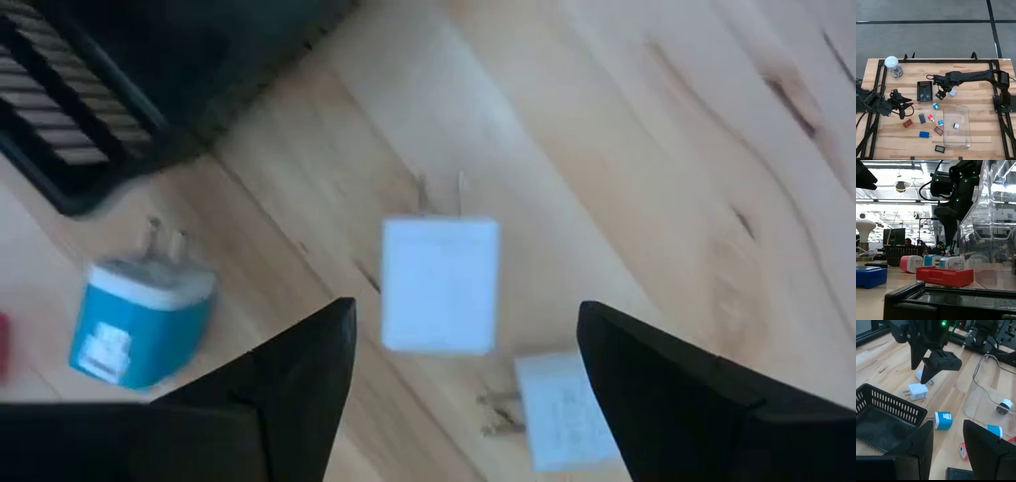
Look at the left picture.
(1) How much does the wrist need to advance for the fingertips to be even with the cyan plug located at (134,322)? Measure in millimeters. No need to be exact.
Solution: Close to 26 mm.
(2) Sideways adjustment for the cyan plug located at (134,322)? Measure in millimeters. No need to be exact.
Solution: Estimate: 106 mm left.
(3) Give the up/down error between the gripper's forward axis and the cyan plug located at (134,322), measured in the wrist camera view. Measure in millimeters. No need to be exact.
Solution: Just 17 mm down.
